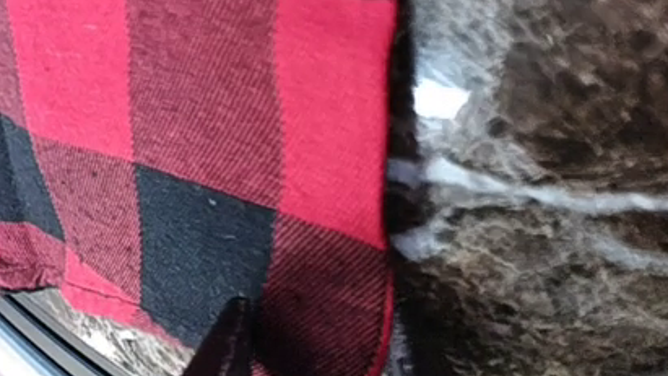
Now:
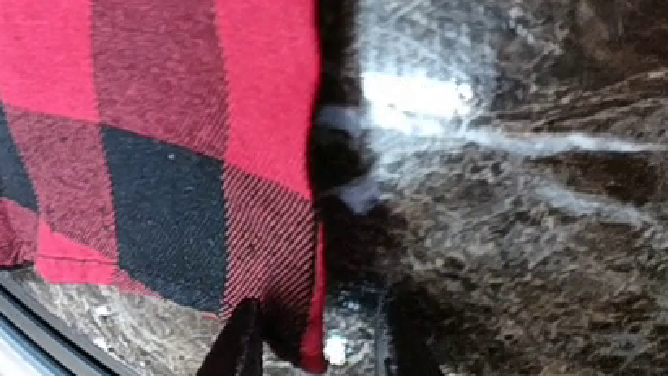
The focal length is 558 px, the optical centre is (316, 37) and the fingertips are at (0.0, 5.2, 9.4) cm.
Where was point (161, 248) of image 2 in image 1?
[187, 296]
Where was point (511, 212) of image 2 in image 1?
[567, 265]
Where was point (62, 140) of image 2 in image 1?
[93, 175]
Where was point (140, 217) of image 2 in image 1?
[168, 262]
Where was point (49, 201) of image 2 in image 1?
[76, 232]
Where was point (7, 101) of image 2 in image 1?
[34, 131]
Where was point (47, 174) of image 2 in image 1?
[74, 207]
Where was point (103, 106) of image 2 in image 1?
[140, 146]
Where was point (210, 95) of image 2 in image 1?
[264, 144]
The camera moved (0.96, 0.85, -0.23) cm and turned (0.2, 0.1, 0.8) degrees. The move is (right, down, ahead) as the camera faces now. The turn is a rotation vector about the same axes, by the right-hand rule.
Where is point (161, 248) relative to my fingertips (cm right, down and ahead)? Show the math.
In image 1: (187, 296)
Lens distortion: significant, but it mostly cancels in the depth
Without the rotation = (187, 296) rotated by (-0.2, -0.1, -0.8) degrees = (189, 300)
Parallax in y = 300 − 248 = 52 px
Pixels from centre = 300 − 37 = 263 px
Depth = (focal length × move down − pixels from centre × move ahead) ÷ parallax = (558 × 0.85 − 263 × (-0.23)) ÷ 52 = (474.3 − (-60.49)) ÷ 52 = 534.79 ÷ 52 = 10.3 cm
Right of the camera ≈ -3.1 cm
Down from the camera ≈ 4.2 cm
From the fingertips = (right, down, depth) − fingertips = (-3.1, 4.2, 10.3) − (0.0, 5.2, 9.4) = (-3.1, -1.0, 0.9) cm
If I closed now, would that point be between the fingertips? maybe
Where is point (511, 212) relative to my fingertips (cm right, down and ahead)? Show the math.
In image 1: (567, 265)
Lens distortion: too large to triangulate
Depth by eye ≈ 7.6 cm
Right of the camera ≈ 2.9 cm
Down from the camera ≈ 2.6 cm
From the fingertips = (right, down, depth) − fingertips = (2.9, 2.6, 7.6) − (0.0, 5.2, 9.4) = (2.9, -2.6, -1.8) cm
If I closed now, would that point be between the fingertips? no
